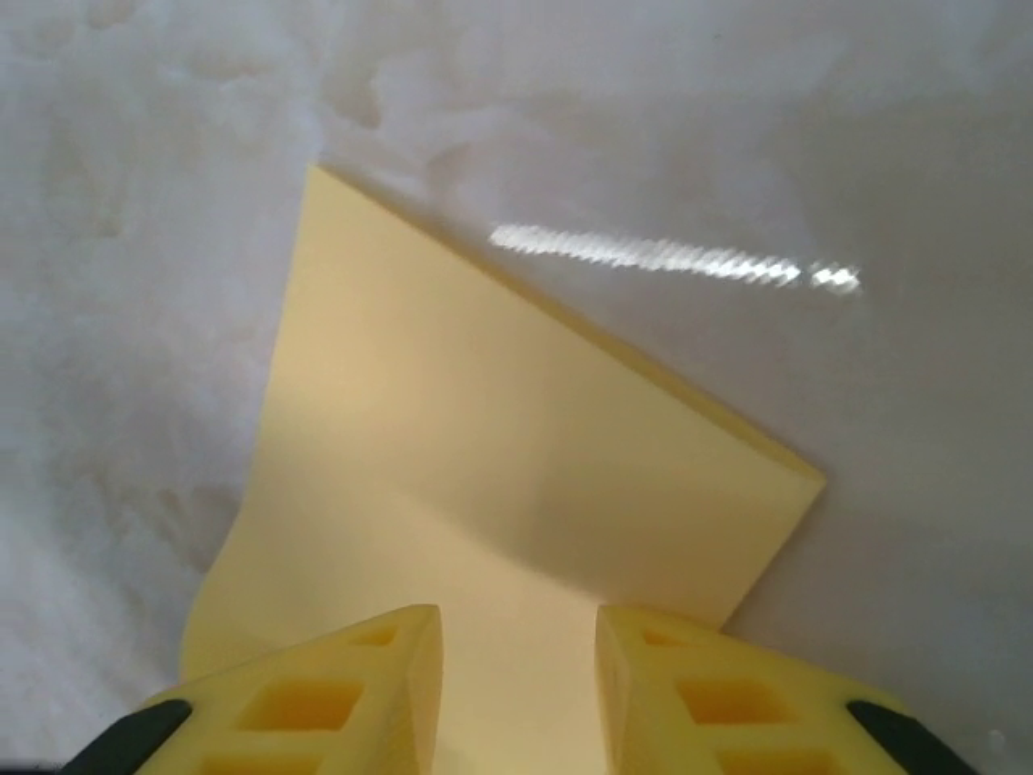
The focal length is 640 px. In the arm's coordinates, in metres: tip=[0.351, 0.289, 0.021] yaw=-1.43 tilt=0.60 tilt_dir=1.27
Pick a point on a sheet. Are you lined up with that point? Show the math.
Sheet: pixel (501, 436)
Where the gripper would land if lowered vertically: (559, 598)
Gap right in the picture ≈ -0.009 m
Gap up in the picture ≈ 0.027 m
Picture right, in the arm's axes = (cos(yaw), sin(yaw)) = (cos(-1.43), sin(-1.43)) = (0.140, -0.990)
Picture up, in the arm's axes = (-sin(yaw), cos(yaw)) = (0.990, 0.140)
Move = gap right × picture right + gap up × picture up = -0.009 × (0.140, -0.990) + 0.027 × (0.990, 0.140) = (0.025, 0.013) m
Target = tip + move = (0.351, 0.289) + (0.025, 0.013) = (0.376, 0.302) m
Distance to move = √(0.025² + 0.013²) = 0.028 m
Lined up (within 0.02 m)? 0.028 ≥ 0.02, so no
